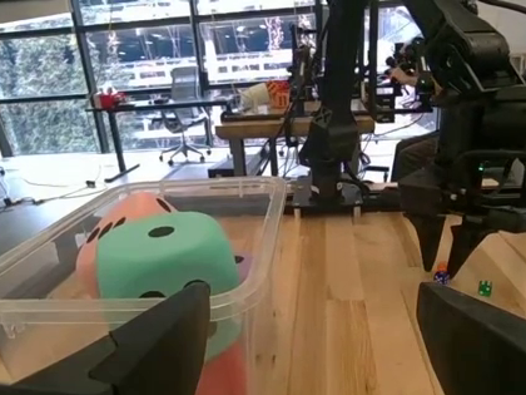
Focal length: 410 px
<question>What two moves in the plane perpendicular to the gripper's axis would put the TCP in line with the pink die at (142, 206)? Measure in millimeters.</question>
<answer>To line the gripper up with the pink die at (142, 206) in its own frame, it should move 119 mm to the left and 35 mm down.</answer>
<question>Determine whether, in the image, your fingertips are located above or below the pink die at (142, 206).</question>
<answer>The fingertips appear below the pink die at (142, 206) in the image.</answer>
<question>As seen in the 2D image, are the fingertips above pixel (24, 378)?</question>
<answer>Yes.</answer>
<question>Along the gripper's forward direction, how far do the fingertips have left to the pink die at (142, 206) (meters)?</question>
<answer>Along the tool axis, the pink die at (142, 206) sits beyond the tool tip by 0.205 m.</answer>
